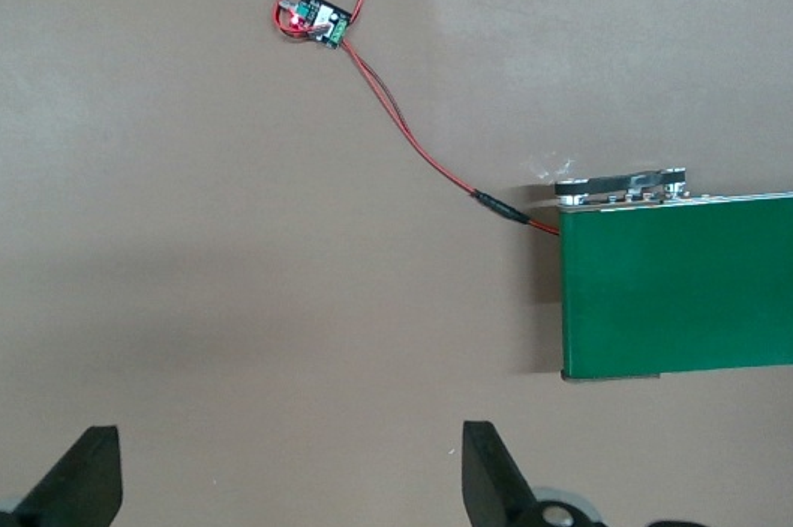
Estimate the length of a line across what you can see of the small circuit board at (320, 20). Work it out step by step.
Actual size ≈ 4.9 cm
Edges: (295, 8), (343, 32)
Apparent size = √((343 - 295)² + (32 - 8)²) = 54 px
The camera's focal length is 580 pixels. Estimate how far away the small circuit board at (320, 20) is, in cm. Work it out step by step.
Distance = focal length · actual size / apparent size = 580 · 4.9 / 54 = 52.6 cm
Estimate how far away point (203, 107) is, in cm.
55.5
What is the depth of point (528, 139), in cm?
54.9
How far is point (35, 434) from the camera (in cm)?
60.8
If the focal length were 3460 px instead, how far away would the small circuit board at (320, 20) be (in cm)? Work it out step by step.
Distance = focal length · actual size / apparent size = 3460 · 4.9 / 54 = 314.0 cm
